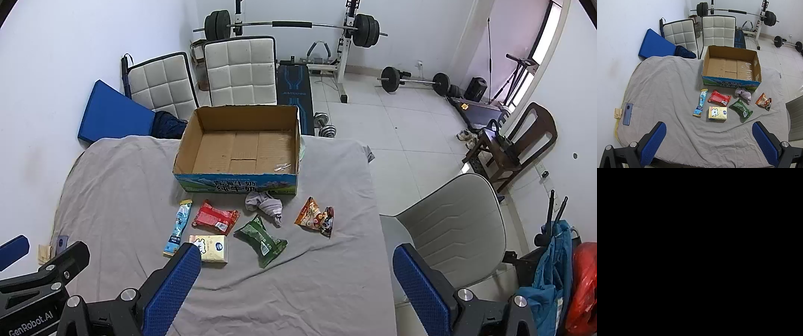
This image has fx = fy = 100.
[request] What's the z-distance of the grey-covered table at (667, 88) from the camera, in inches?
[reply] About 21 in.
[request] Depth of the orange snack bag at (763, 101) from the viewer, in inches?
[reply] About 17 in.
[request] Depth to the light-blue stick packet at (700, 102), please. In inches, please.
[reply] About 18 in.
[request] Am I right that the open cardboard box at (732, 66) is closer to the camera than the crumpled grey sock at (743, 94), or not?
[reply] No.
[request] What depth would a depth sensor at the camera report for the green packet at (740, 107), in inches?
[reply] About 17 in.
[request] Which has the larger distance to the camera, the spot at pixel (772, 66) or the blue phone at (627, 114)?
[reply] The spot at pixel (772, 66).
